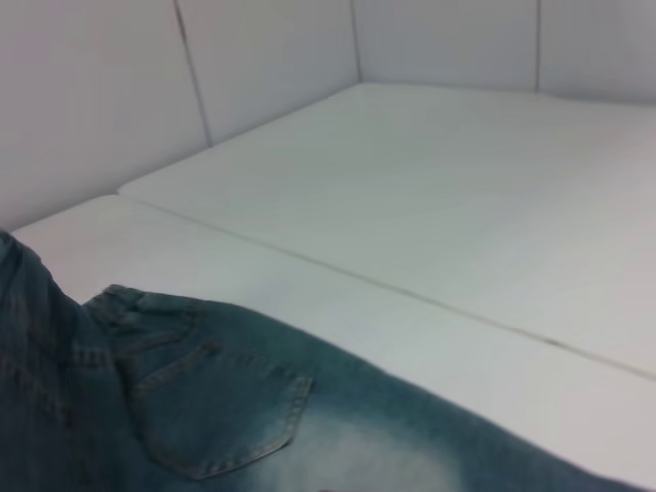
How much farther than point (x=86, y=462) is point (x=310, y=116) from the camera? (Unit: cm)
about 70.9 cm
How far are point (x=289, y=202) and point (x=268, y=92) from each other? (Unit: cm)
about 37.4 cm
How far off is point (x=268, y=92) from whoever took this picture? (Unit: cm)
about 110.4 cm
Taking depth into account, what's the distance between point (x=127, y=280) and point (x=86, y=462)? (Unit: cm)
about 27.9 cm
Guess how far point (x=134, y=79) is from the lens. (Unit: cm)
about 91.9 cm
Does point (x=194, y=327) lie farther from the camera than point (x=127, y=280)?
no
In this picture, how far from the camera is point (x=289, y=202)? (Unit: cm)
about 80.4 cm
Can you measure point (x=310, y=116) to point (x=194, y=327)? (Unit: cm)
about 67.1 cm
